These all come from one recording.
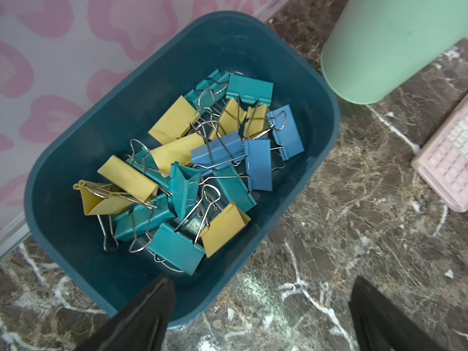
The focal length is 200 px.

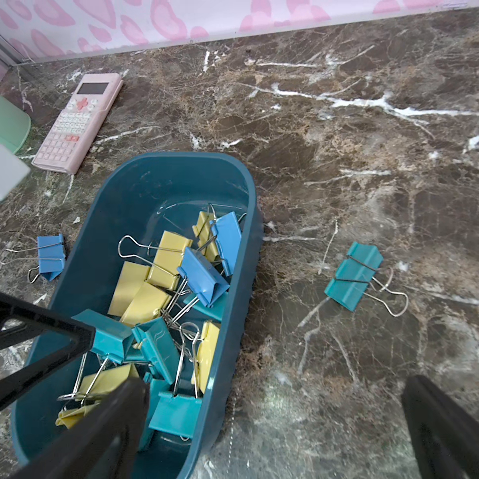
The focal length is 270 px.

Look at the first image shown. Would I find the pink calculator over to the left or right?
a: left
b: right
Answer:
b: right
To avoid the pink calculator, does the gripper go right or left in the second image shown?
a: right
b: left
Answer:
a: right
